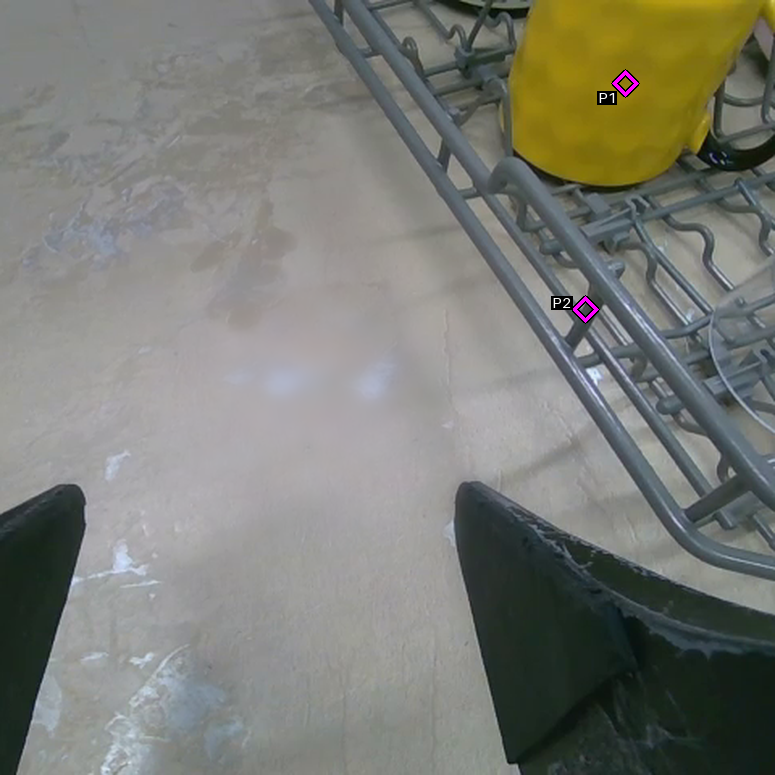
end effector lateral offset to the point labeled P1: right: 138 millimetres
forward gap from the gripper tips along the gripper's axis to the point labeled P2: 49 millimetres
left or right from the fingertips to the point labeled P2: right
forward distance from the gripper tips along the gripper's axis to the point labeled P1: 174 millimetres
